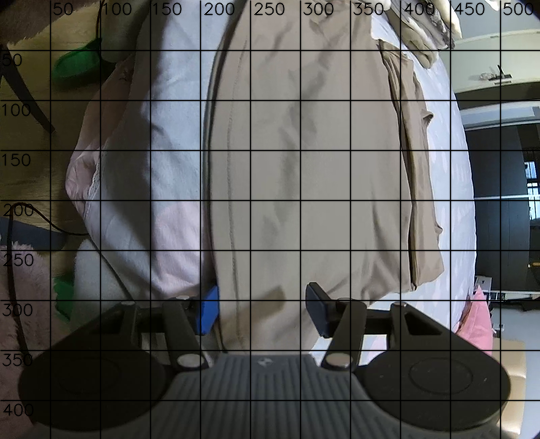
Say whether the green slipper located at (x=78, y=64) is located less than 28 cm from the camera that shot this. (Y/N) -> N.
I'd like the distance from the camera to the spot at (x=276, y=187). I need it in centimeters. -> 18.0 cm.
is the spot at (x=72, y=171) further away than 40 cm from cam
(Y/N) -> N.
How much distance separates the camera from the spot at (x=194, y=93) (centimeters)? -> 14.6 cm.
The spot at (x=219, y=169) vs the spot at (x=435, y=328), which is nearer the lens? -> The spot at (x=435, y=328).
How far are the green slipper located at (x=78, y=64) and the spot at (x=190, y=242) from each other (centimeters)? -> 62.0 cm.
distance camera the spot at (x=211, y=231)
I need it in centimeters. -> 15.2 cm.
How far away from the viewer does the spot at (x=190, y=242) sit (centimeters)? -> 14.7 cm.
